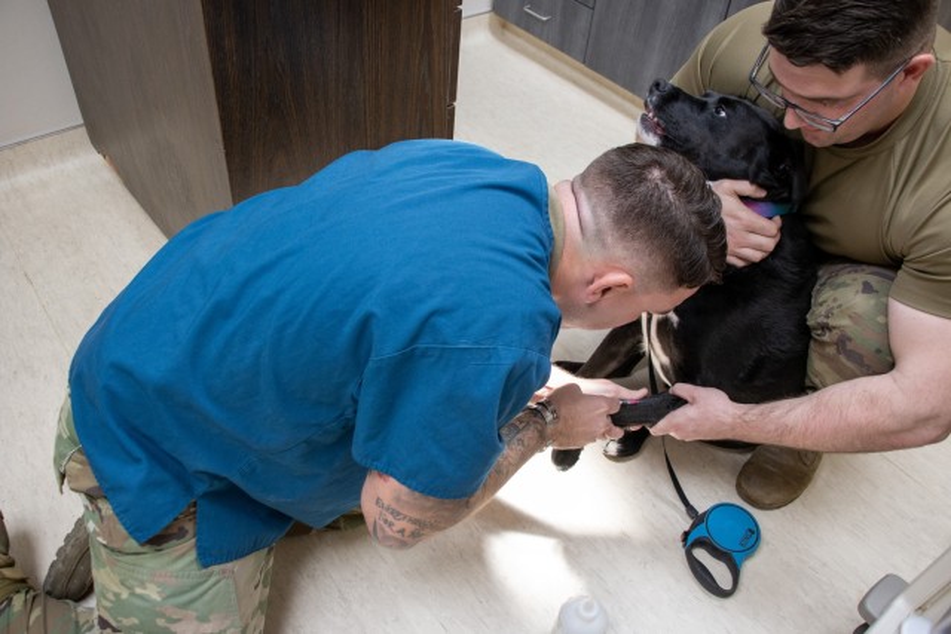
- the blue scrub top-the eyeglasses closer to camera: blue scrub top
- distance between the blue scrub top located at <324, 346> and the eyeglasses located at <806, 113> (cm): 70
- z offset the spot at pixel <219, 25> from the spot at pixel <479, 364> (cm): 42
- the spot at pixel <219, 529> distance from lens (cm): 134
